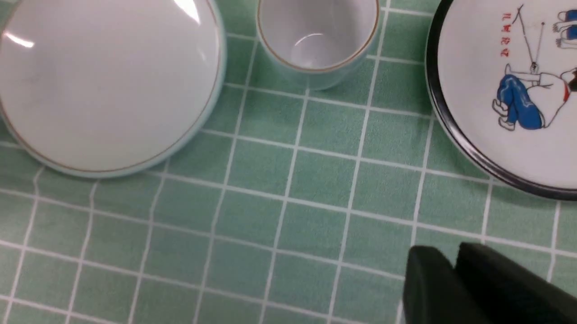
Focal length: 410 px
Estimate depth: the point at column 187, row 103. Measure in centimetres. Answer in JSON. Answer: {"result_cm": 31}
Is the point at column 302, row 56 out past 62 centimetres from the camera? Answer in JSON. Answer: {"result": false}
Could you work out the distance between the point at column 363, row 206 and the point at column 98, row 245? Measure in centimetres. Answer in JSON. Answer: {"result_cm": 20}
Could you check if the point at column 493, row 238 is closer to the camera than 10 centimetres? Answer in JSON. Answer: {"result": false}
